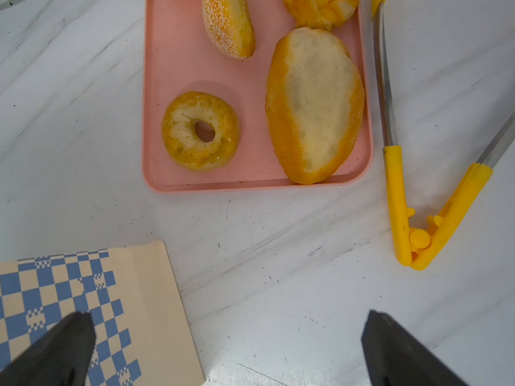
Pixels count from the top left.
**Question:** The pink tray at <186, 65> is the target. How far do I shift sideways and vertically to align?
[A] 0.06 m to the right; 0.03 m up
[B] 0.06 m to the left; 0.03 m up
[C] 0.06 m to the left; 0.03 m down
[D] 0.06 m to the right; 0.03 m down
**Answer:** [B] 0.06 m to the left; 0.03 m up

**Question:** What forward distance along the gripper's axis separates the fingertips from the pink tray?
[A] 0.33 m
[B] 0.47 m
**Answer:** [A] 0.33 m

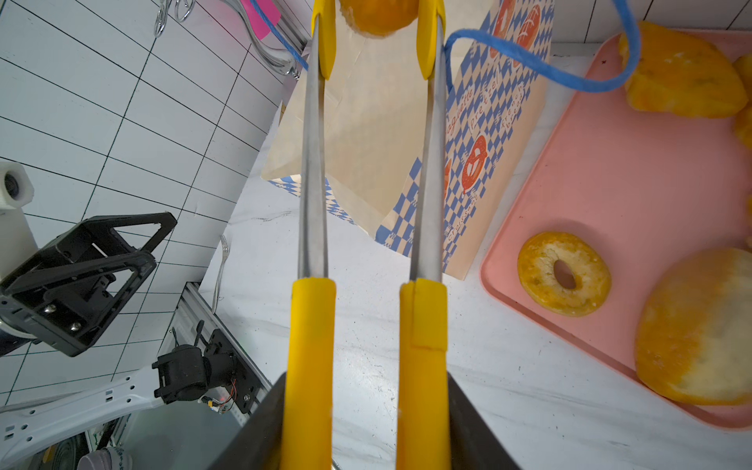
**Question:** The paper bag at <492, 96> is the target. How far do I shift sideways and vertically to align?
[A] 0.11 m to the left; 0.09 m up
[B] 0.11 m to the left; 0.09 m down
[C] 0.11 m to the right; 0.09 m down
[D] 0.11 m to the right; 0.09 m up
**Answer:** [D] 0.11 m to the right; 0.09 m up

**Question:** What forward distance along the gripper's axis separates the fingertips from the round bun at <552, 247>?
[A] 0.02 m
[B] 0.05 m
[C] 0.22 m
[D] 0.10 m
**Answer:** [C] 0.22 m

